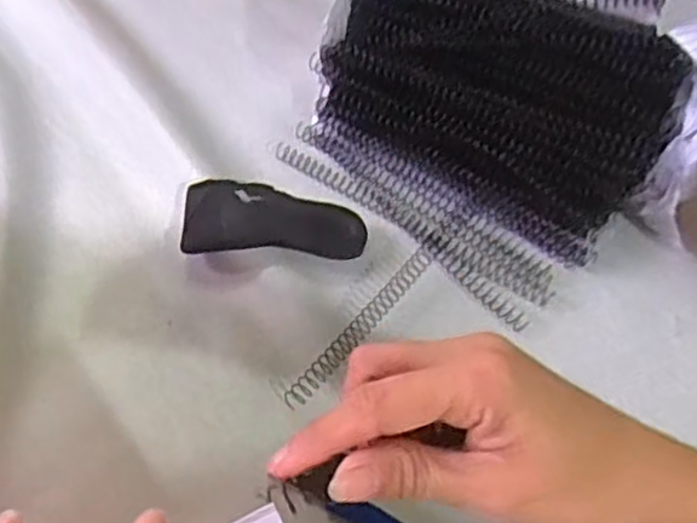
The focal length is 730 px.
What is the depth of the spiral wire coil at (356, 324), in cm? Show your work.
Edge pixels: (429, 255), (287, 406)
True span ≈ 12.7 cm
Span in pixels = √((429 - 287)² + (406 - 255)²) = 207 px
Distance from the camera = focal length × true span / span in pixels = 730 × 12.7 / 207 = 44.8 cm
